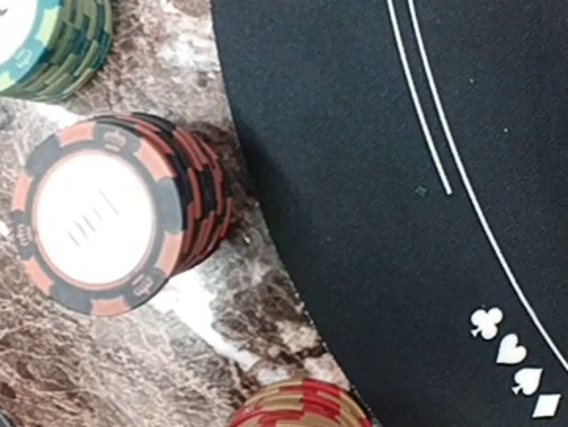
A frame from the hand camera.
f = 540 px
What is the distance between the camera and pixel (504,19), in inches?
=> 5 in
I need the actual distance from pixel (504,19) to pixel (537,364), not the on-screen one. I need it in inches.
=> 4 in
How distant is pixel (74,396) from pixel (495,222), in inches?
=> 5 in
Report the depth value at pixel (262,361). I need it in inches.
=> 6 in
Where along the depth axis is pixel (537,364), counting from the camera, in inches?
=> 5 in
Determine the distance from pixel (160,179) to pixel (243,382). I need it in inches.
=> 3 in
What's the distance from my viewpoint to pixel (243,382), in inches?
=> 6 in
closest to cam between pixel (74,396) and pixel (160,179)?
=> pixel (160,179)
